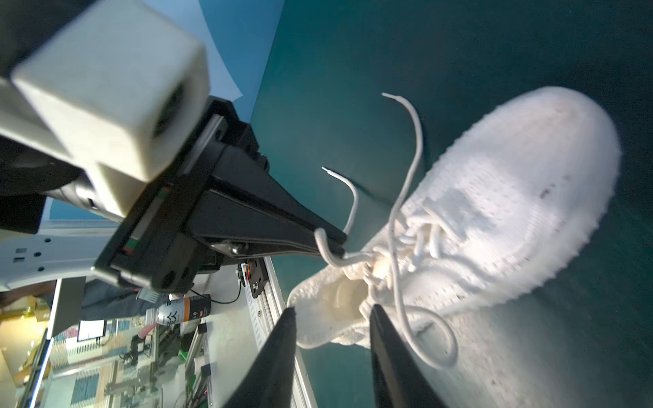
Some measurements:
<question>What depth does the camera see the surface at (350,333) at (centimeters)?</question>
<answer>Approximately 18.0 cm.</answer>
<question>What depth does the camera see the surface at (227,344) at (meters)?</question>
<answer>Approximately 0.596 m.</answer>
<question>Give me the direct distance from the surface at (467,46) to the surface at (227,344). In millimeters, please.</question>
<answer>Approximately 742 mm.</answer>
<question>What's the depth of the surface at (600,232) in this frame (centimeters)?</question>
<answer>Approximately 12.6 cm.</answer>
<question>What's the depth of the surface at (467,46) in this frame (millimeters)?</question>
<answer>Approximately 188 mm.</answer>
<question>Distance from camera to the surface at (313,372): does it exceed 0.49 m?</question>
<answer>No.</answer>
